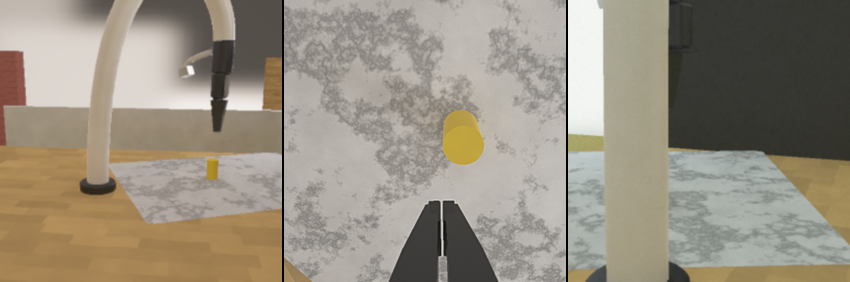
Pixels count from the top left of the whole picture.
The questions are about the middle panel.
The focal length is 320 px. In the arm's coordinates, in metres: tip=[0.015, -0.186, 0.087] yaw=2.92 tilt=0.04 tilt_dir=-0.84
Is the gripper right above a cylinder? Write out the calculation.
Cylinder: pixel (462, 138)
Going straight down, the gripper lands at: (444, 138)
Gap right in the image ≈ 0.014 m
Gap up in the image ≈ 0.016 m
Image right, in the arm's axes = (cos(yaw), sin(yaw)) = (cos(2.92), sin(2.92)) = (-0.976, 0.220)
Image up, in the arm's axes = (-sin(yaw), cos(yaw)) = (-0.220, -0.976)
Move = gap right · image right + gap up · image up = 0.014 · (-0.976, 0.220) + 0.016 · (-0.220, -0.976) = (-0.017, -0.013) m
New position = tip + move = (0.015, -0.186) + (-0.017, -0.013) = (-0.002, -0.199) m
Distance to move = √((-0.017)² + (-0.013)²) = 0.021 m
Lined up (within 0.02 m)? 0.021 ≥ 0.02, so no
